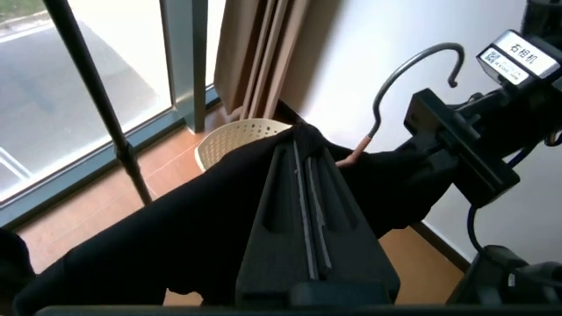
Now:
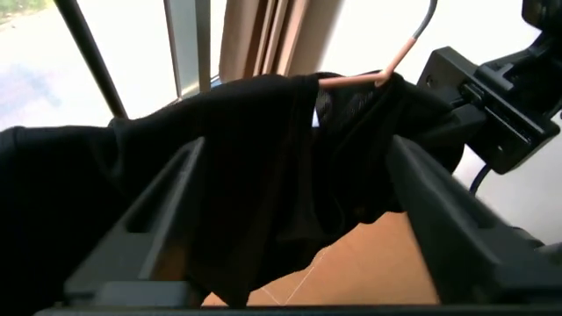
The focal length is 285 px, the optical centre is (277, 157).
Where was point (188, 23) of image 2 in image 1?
[184, 30]
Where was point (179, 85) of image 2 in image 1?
[174, 93]
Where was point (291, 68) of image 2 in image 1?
[286, 77]
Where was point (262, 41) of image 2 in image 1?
[257, 51]
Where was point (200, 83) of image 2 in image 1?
[195, 90]
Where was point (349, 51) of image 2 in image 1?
[344, 63]
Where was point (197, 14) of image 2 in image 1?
[194, 22]
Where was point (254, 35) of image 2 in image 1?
[250, 45]
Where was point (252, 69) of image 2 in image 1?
[247, 78]
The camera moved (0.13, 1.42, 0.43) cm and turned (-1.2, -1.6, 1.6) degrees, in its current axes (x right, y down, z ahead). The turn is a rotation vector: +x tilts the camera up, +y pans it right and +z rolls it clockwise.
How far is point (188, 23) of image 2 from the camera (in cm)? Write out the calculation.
Same point in image 1: (184, 30)
Lens distortion: small
Corrected for the turn = (184, 30) rotated by (1.2, 1.6, -1.6) degrees = (188, 26)
Parallax in y = 26 - 23 = 3 px, too small to triangulate
Depth by eye ≈ 101.9 cm
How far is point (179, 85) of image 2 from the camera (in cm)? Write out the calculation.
Same point in image 1: (174, 93)
Lens distortion: small
Corrected for the turn = (174, 93) rotated by (1.2, 1.6, -1.6) degrees = (181, 90)
Parallax in y = 90 - 85 = 5 px, too small to triangulate
Depth by eye ≈ 138.5 cm
